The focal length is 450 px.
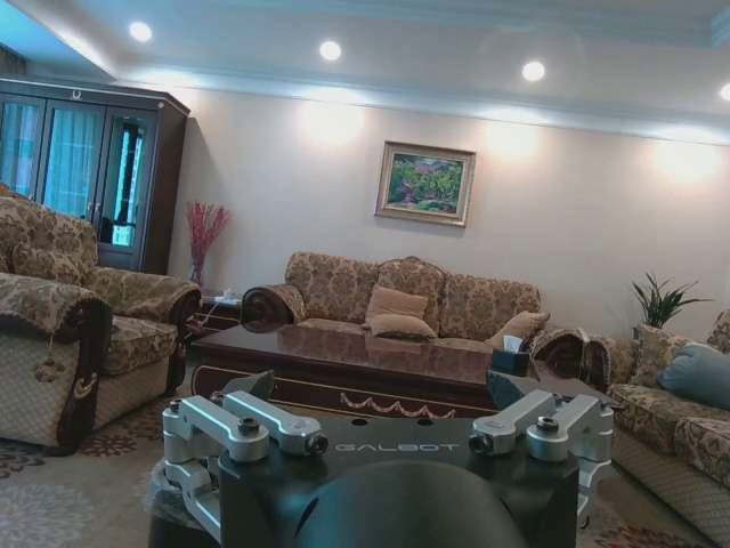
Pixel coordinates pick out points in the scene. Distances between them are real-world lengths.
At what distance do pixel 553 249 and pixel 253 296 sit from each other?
8.268ft

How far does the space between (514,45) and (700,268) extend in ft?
8.002

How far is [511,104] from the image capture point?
3827 mm

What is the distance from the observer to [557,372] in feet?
7.244

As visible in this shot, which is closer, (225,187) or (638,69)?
(638,69)

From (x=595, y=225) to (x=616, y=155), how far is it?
24.35 inches

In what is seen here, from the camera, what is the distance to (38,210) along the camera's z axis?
7.297ft

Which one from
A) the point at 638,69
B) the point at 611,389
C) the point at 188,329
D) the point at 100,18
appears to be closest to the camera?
the point at 611,389

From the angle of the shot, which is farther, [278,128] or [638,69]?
[278,128]

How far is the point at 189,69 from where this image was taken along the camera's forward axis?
158.63 inches

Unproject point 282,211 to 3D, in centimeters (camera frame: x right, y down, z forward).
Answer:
(-68.1, -57.4, 396.3)

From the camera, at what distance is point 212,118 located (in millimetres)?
4015

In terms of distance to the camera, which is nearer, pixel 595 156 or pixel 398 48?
pixel 398 48

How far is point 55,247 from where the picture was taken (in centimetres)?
230.5

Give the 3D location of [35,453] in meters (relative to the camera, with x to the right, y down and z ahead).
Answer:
(-1.253, 0.688, 1.715)

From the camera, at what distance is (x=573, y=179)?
149.17 inches

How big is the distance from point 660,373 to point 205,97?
4019mm

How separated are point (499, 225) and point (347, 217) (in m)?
1.311

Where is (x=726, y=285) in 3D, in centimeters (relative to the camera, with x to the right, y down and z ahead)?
(306.7, 7.9, 369.4)

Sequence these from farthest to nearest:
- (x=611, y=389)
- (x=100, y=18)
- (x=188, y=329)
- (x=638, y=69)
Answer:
(x=100, y=18), (x=638, y=69), (x=188, y=329), (x=611, y=389)

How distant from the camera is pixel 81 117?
369.2cm

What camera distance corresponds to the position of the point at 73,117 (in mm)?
3704

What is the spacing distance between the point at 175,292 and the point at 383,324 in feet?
4.313
